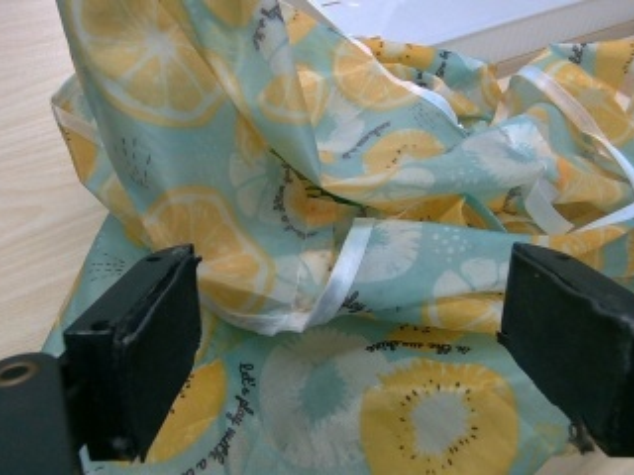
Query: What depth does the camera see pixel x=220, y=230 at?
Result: Pixel x=220, y=230 sits about 160 millimeters away.
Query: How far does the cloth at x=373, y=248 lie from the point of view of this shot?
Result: Roughly 155 millimeters.
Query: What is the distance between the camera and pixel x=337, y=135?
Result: Roughly 206 millimeters.
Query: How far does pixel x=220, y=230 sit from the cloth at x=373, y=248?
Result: The distance is about 56 millimeters.
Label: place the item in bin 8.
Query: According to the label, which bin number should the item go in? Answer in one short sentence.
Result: The item should go in bin 8.
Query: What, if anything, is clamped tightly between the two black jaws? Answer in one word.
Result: Nothing
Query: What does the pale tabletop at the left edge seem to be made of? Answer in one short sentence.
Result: It seems to be made of light wood or a wood-look laminate.
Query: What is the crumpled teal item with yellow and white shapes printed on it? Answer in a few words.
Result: A fruit-patterned cloth or thin sheet
